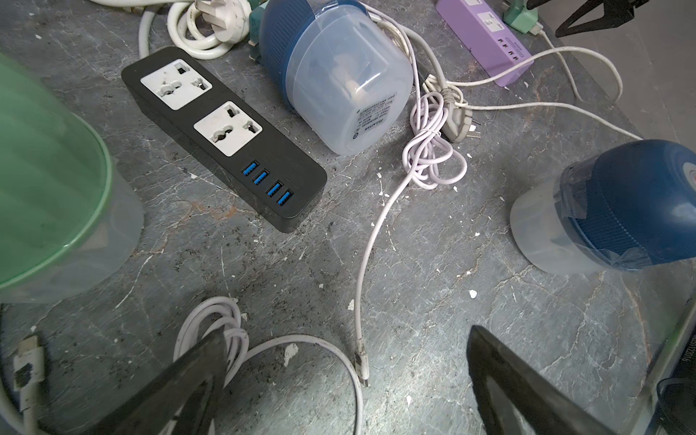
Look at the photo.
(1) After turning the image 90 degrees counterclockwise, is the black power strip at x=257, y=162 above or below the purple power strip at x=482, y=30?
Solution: below
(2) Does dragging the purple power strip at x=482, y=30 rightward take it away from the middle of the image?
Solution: yes
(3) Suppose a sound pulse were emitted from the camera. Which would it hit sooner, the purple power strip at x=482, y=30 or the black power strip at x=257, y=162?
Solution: the black power strip
